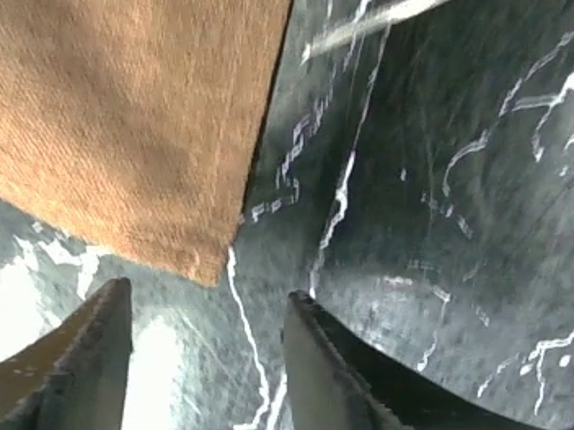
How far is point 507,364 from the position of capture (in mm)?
161

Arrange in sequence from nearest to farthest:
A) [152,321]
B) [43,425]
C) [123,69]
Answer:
[43,425] → [123,69] → [152,321]

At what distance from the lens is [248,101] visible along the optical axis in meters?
0.15

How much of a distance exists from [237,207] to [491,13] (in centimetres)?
7.0

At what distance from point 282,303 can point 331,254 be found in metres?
0.02

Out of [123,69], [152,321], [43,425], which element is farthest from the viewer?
[152,321]

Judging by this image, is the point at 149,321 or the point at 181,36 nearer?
the point at 181,36

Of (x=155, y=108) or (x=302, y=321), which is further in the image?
(x=155, y=108)

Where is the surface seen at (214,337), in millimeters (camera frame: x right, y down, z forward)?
(-21, 35, 179)

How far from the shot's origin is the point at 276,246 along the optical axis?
0.531ft

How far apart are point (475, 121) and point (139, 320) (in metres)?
0.10

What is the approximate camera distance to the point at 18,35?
0.15 meters

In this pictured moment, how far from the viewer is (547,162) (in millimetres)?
139

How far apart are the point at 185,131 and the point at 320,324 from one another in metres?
0.06

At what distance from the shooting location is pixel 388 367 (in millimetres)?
99

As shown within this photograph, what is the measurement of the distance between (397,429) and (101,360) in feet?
0.20

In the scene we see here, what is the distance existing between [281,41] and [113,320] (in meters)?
0.07

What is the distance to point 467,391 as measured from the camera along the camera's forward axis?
167 mm

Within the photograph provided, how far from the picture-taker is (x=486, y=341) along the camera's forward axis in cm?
15.9

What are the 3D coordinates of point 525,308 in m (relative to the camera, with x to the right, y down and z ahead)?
(0.054, 0.022, 0.154)

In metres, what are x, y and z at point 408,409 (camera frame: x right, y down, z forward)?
(0.015, 0.024, 0.082)

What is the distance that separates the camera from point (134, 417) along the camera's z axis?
0.20 meters

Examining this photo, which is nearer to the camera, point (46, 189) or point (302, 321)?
point (302, 321)
